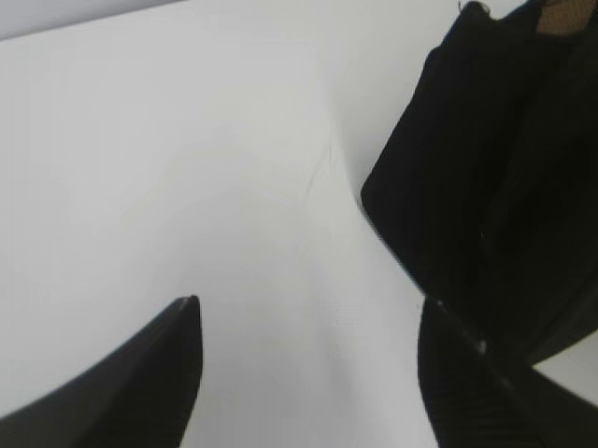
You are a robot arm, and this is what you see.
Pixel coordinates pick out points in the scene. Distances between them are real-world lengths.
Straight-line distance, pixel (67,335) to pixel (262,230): 14.8 cm.
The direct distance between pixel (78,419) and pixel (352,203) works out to 28.5 cm.
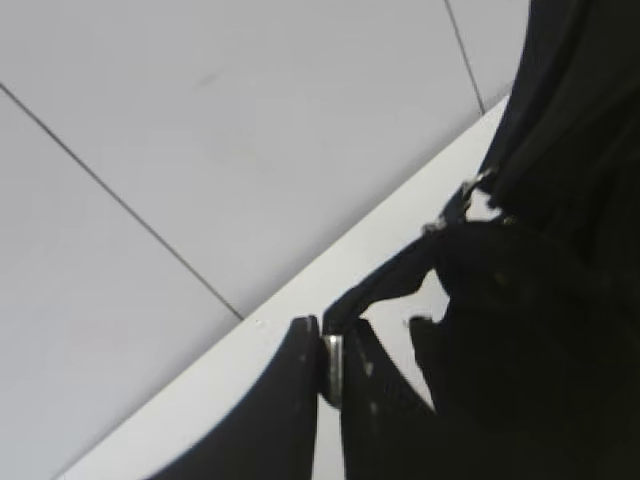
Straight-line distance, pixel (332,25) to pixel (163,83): 16.3 cm.
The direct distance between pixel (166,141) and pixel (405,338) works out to 25.7 cm.
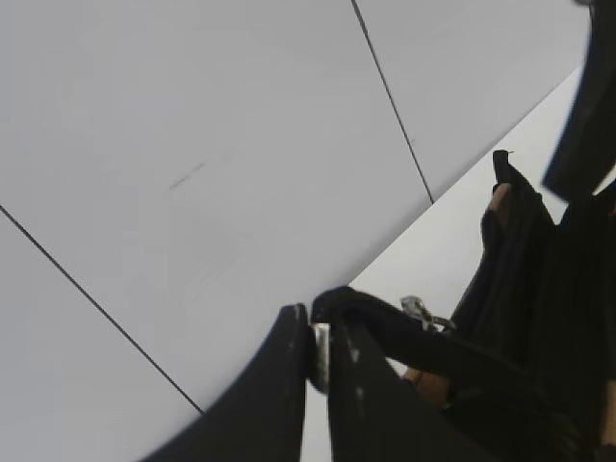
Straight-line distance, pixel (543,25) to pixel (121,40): 57.4 cm.
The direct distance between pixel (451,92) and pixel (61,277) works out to 48.6 cm.
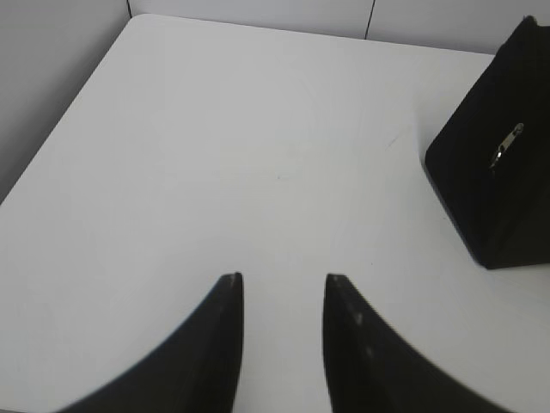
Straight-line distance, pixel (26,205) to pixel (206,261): 19.3 cm.
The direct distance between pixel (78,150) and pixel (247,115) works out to 20.1 cm.
